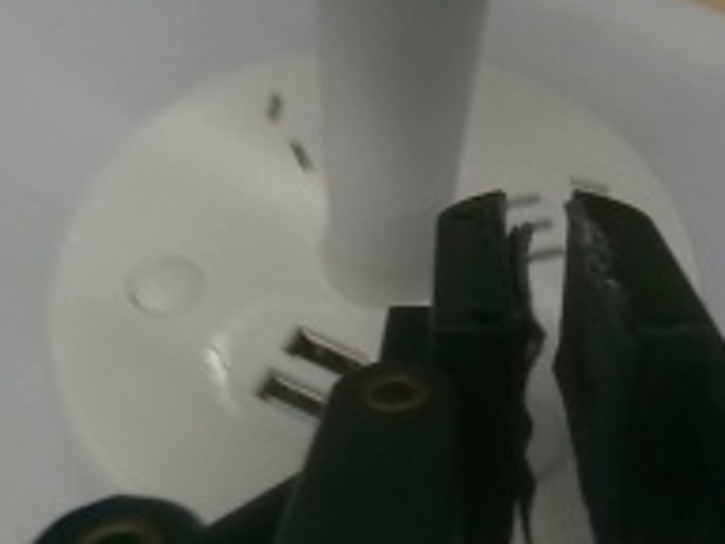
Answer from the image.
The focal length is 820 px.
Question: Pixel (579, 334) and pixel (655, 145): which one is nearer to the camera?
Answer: pixel (579, 334)

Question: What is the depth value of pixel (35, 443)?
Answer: approximately 6 inches

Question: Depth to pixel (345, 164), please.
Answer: approximately 5 inches

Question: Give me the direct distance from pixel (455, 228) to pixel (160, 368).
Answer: approximately 2 inches

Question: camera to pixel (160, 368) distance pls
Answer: approximately 5 inches

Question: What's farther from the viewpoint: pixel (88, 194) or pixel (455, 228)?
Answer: pixel (88, 194)

